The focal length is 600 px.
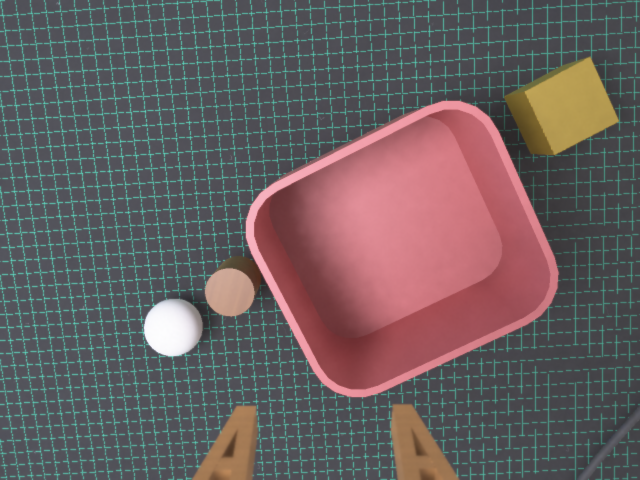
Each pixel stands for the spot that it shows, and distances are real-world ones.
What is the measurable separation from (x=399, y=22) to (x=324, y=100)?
2.32 inches

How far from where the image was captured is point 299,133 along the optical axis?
0.340 m

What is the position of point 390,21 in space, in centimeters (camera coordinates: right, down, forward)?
(3.9, -12.1, 32.9)

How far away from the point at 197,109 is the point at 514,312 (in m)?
0.203

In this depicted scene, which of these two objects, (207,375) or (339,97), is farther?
(207,375)

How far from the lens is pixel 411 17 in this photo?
32.9 cm

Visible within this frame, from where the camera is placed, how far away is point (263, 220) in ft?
1.021

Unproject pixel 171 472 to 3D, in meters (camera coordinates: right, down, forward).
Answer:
(-0.093, 0.146, 0.375)

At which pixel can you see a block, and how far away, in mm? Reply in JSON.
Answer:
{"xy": [562, 108], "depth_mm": 301}

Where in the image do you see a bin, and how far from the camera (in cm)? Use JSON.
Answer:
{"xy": [403, 249], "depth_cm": 34.7}

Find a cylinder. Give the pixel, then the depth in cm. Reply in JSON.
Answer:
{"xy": [233, 286], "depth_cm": 31.9}

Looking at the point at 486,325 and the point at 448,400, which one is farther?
the point at 448,400

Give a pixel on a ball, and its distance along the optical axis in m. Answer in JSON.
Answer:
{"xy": [173, 327], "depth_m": 0.326}

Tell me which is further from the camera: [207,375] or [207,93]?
[207,375]

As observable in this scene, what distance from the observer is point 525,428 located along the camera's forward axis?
368 mm

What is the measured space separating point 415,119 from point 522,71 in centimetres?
10.9

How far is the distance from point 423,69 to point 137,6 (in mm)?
162

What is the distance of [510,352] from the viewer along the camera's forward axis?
36.0cm

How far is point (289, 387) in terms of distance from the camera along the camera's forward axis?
36.5 centimetres

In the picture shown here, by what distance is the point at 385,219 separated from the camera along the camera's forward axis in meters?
0.344

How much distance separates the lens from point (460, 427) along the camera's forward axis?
0.368 m
